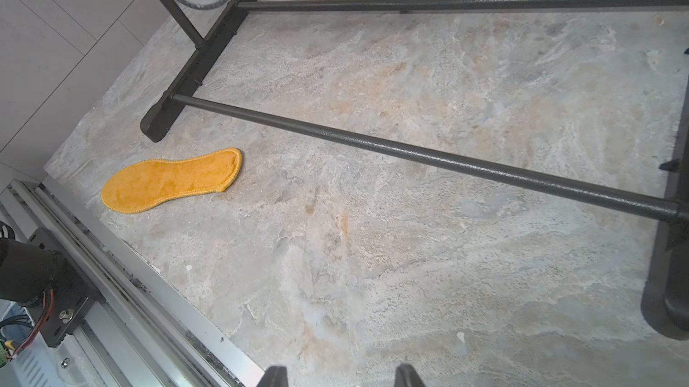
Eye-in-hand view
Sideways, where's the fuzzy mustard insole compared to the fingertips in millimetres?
left 256

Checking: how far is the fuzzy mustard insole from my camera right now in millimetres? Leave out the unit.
417

